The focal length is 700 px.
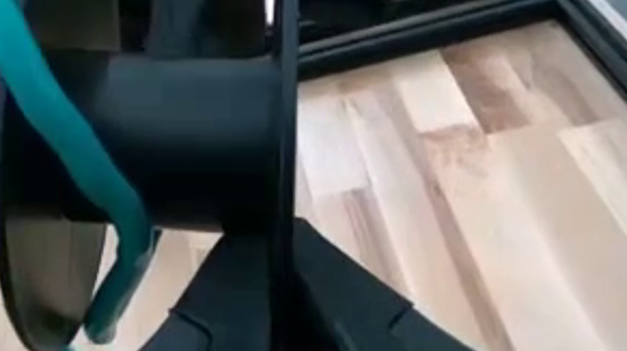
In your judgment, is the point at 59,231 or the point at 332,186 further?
the point at 332,186

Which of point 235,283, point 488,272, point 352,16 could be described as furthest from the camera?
point 488,272

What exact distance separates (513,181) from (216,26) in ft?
1.110

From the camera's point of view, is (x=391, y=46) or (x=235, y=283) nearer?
(x=235, y=283)

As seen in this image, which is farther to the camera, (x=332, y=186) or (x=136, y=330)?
(x=332, y=186)

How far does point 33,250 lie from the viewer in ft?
0.330

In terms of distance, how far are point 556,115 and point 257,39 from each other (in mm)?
362

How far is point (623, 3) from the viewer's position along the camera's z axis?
1919mm

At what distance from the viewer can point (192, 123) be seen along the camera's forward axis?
0.107 metres

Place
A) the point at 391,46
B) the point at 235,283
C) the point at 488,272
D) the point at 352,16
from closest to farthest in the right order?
the point at 235,283, the point at 352,16, the point at 488,272, the point at 391,46

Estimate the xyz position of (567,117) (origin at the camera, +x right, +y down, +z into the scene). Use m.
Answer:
(0.176, -0.042, 0.530)

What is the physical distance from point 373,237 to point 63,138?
15.60 inches

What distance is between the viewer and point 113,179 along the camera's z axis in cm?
10.1

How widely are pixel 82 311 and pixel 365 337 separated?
0.229 ft

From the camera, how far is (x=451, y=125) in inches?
21.47

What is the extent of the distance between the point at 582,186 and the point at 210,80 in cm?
41.8

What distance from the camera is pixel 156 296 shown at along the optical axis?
0.473 metres

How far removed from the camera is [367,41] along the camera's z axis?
0.610m

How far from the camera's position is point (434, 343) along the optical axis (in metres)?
0.070

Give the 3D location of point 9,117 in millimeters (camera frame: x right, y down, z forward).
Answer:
(-43, -8, 93)

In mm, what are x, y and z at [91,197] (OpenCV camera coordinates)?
(-33, 3, 102)

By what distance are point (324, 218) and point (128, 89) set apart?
39.5 cm

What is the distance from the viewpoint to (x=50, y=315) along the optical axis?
0.108m
